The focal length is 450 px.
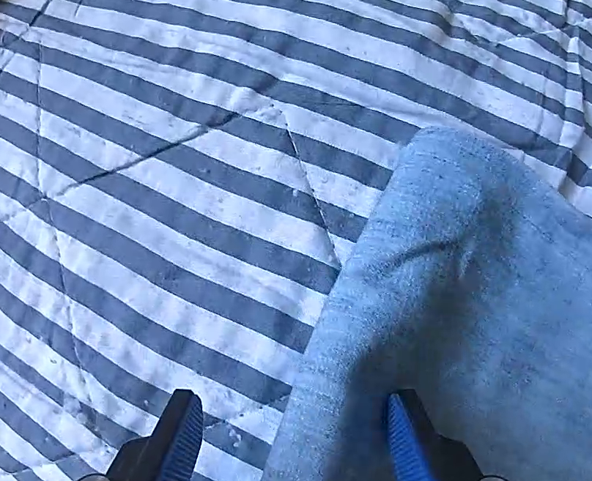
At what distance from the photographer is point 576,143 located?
6.18 inches

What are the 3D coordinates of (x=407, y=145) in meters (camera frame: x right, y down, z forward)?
(0.038, -0.033, 0.153)

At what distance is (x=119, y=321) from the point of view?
6.01 inches

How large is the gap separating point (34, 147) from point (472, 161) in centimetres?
17.4

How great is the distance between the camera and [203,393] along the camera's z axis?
0.14 meters

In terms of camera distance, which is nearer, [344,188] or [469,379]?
[469,379]

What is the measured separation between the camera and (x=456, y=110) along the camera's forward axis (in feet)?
0.54

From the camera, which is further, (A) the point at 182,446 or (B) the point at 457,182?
(B) the point at 457,182

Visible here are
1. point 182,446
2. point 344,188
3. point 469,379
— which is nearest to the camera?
point 182,446

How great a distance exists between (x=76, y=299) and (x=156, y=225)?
4.1cm

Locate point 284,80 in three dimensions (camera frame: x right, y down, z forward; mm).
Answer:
(-4, -63, 173)

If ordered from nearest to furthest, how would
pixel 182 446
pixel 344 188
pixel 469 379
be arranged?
pixel 182 446 < pixel 469 379 < pixel 344 188

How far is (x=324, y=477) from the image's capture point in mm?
115

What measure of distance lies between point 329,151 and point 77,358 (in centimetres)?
11.9

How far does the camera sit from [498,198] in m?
0.14

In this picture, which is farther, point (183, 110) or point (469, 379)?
point (183, 110)

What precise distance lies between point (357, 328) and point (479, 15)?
0.15 meters

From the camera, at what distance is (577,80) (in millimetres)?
165

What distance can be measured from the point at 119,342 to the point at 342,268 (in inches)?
3.23

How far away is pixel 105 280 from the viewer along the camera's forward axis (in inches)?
6.16

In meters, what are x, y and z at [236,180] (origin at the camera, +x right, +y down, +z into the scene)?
(-0.021, -0.022, 0.163)

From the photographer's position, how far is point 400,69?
0.560ft

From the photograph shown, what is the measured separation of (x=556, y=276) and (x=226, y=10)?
17.1cm
